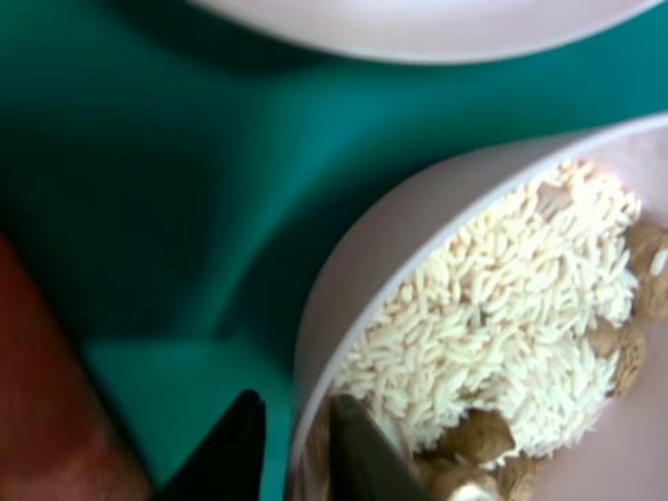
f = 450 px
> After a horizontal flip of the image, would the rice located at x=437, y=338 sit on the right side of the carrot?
no
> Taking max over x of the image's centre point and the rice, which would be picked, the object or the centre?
the object
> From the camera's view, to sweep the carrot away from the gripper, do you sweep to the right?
no
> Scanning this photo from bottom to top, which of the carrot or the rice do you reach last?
the rice
